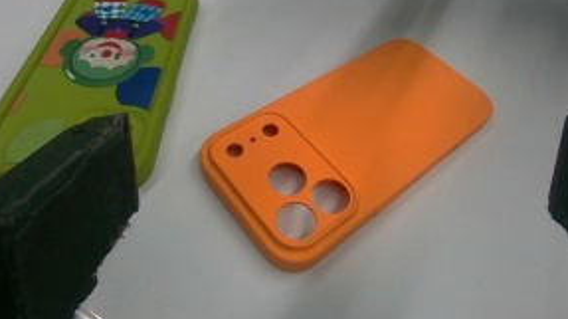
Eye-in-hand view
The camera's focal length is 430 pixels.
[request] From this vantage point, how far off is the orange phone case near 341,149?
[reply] 20.6 centimetres
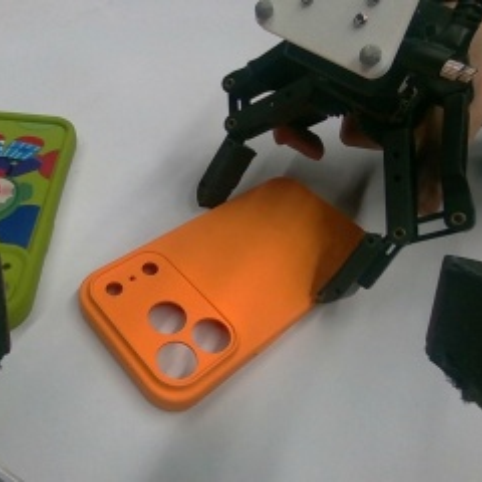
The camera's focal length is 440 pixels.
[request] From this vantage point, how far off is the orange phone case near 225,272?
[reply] 21.3 centimetres
